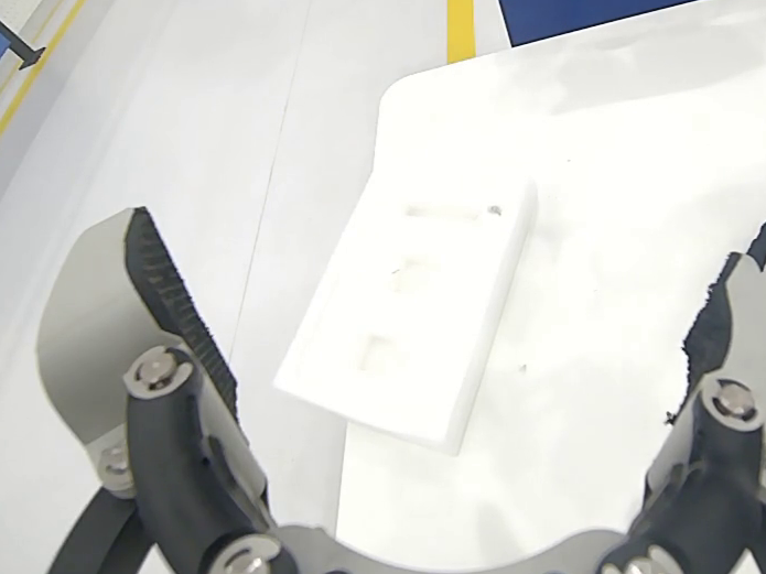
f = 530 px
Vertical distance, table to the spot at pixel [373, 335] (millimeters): 32
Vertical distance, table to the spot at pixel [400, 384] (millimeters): 36
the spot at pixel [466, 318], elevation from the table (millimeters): 40
